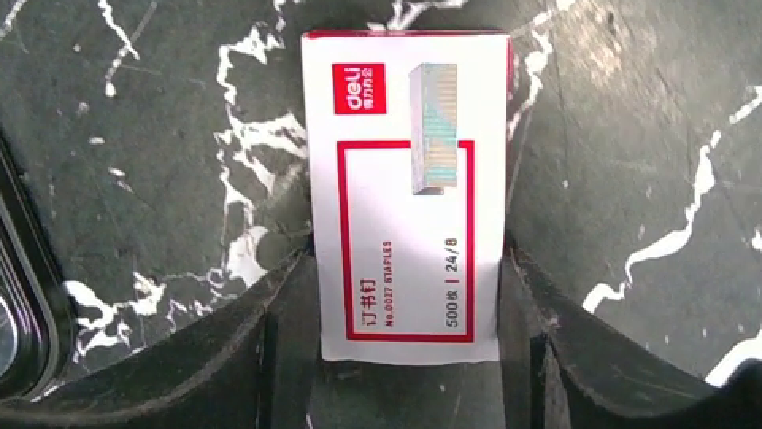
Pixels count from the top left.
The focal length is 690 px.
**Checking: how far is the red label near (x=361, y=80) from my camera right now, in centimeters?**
13.1 centimetres

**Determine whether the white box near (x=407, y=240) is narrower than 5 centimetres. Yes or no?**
Yes

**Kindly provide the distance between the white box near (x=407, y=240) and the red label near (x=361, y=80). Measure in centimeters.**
3.3 centimetres

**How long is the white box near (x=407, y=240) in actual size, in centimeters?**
6.7 centimetres

